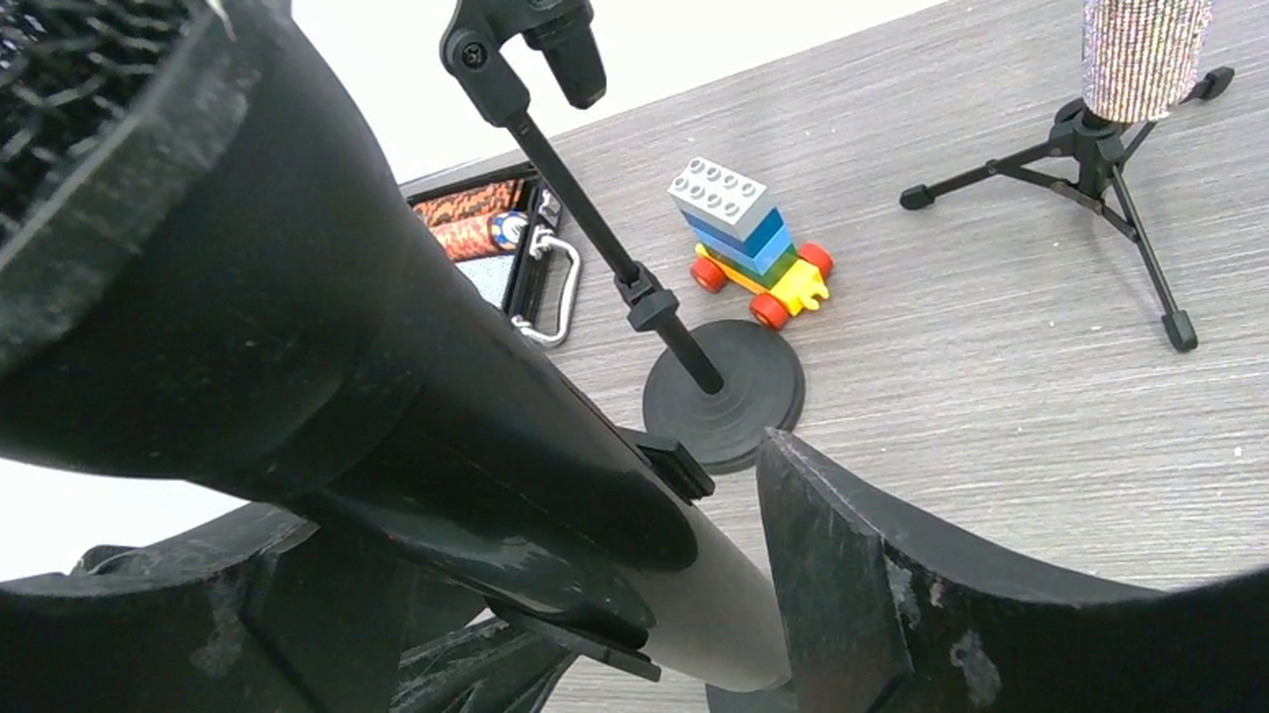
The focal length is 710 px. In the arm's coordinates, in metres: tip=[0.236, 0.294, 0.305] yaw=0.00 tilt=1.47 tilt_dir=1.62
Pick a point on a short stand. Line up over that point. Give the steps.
Short stand: at (1084, 136)
Spot straight below the gripper: (870, 671)
Gap right in the picture ≈ 0.176 m
Gap up in the picture ≈ 0.243 m
Picture right, in the arm's axes = (cos(yaw), sin(yaw)) = (cos(0.00), sin(0.00)) = (1.000, 0.000)
Picture up, in the arm's axes = (-sin(yaw), cos(yaw)) = (0.000, 1.000)
Move = gap right · picture right + gap up · picture up = 0.176 · (1.000, 0.000) + 0.243 · (0.000, 1.000) = (0.176, 0.243) m
Target = tip + move = (0.236, 0.294) + (0.176, 0.243) = (0.412, 0.537) m
Length of the move = √(0.176² + 0.243²) = 0.300 m
Lined up before the move (within 0.02 m)? 0.300 ≥ 0.02, so no
